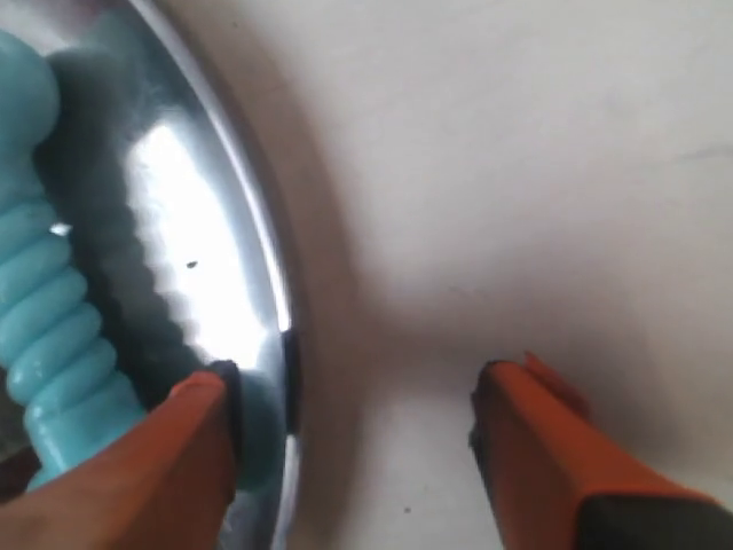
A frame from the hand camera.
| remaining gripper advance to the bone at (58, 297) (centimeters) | 2.7 |
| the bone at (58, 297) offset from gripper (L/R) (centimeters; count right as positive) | -7.5 |
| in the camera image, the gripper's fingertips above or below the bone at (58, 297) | below |
